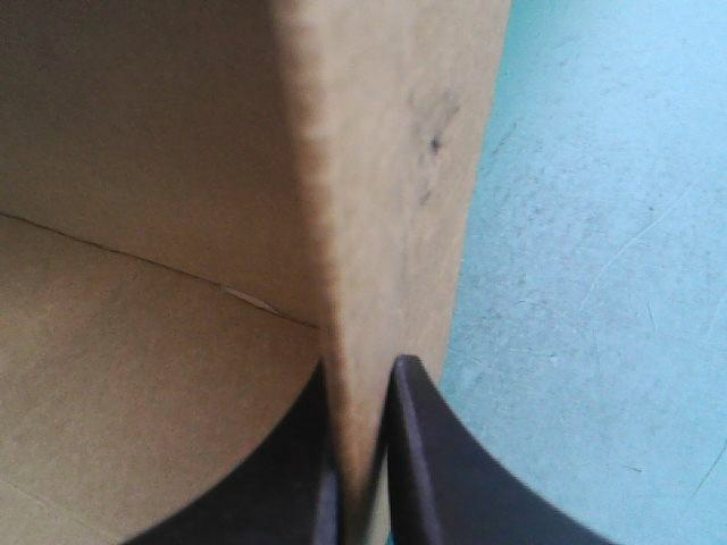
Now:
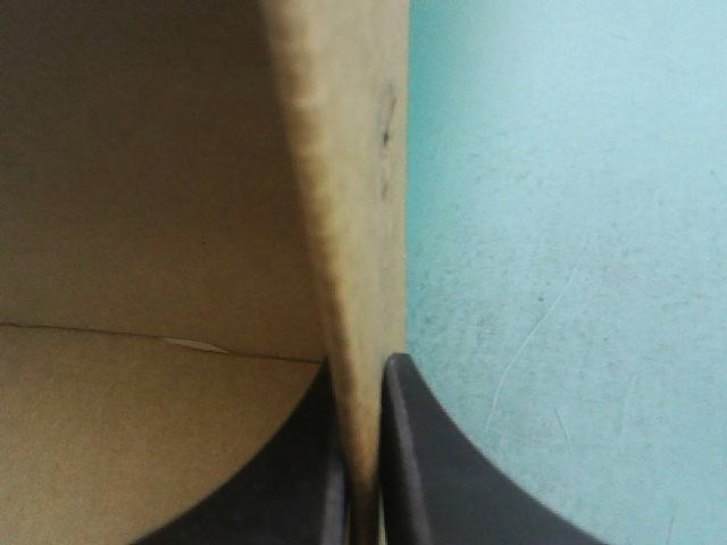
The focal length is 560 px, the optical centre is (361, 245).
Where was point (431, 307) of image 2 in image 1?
[542, 199]
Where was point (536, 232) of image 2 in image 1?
[657, 148]
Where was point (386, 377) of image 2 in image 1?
on the gripper
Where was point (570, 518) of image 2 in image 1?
[647, 392]
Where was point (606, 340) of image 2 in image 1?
[708, 253]
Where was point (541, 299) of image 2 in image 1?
[651, 208]
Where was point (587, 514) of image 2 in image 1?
[663, 392]
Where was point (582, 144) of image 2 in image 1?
[717, 73]
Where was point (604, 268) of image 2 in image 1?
[719, 191]
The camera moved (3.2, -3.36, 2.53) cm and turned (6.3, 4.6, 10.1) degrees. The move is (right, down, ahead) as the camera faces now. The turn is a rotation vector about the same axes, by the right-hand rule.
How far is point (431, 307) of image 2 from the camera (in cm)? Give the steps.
Same point in image 1: (542, 199)
Lens distortion: small
Corrected for the turn = (542, 199) rotated by (-6.3, -4.6, -10.1) degrees = (488, 234)
Shift in y = 234 - 307 = -73 px
Pixels from centre = 234 - 245 = -11 px
Depth = (focal length * move down - pixels from centre * move ahead) / shift = (560 * (-3.36) - (-11) * 2.53) / (-73) = (-1881.6 - (-27.83)) / (-73) = -1853.77 / (-73) = 25.4 cm
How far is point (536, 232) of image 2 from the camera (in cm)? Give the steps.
Same point in image 1: (657, 148)
Lens distortion: small
Corrected for the turn = (657, 148) rotated by (-6.3, -4.6, -10.1) degrees = (583, 169)
Shift in y = 169 - 232 = -63 px
Pixels from centre = 169 - 245 = -76 px
Depth = (focal length * move down - pixels from centre * move ahead) / shift = (560 * (-3.36) - (-76) * 2.53) / (-63) = (-1881.6 - (-192.28)) / (-63) = -1689.32 / (-63) = 26.8 cm
